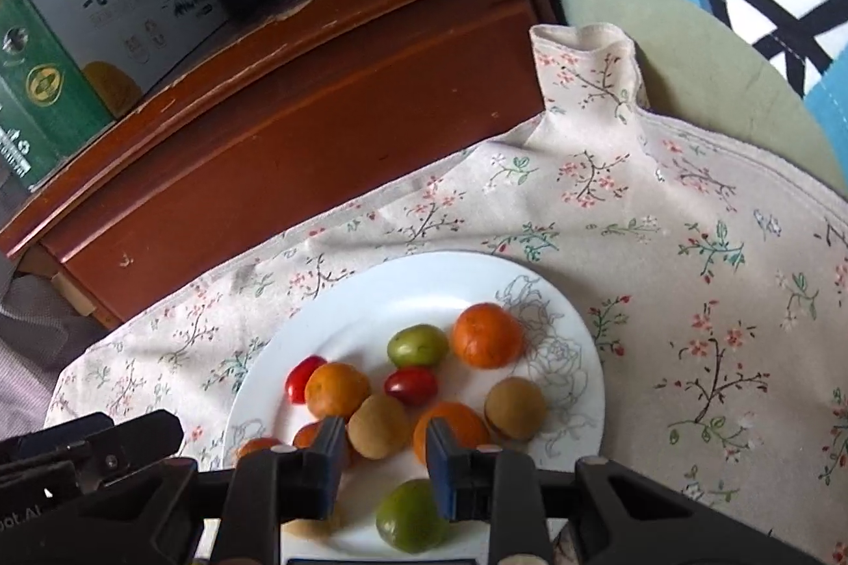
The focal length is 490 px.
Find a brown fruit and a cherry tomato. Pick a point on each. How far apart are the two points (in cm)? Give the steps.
Brown fruit: at (514, 406), depth ≈ 19.1 cm
Cherry tomato: at (297, 376), depth ≈ 26.3 cm
Offset across the image ≈ 10.1 cm
Depth offset = 26.3 − 19.1 = 7.2 cm
Total distance = √(offset across the image² + depth offset²) = √(10.1² + 7.2²) = 12.4 cm
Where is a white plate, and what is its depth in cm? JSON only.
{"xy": [352, 321], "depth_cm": 29.1}
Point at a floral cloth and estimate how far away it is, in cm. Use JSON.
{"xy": [742, 303], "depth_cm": 19.1}
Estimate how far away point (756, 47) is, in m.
0.114
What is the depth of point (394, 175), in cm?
35.2
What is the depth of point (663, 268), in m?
0.222
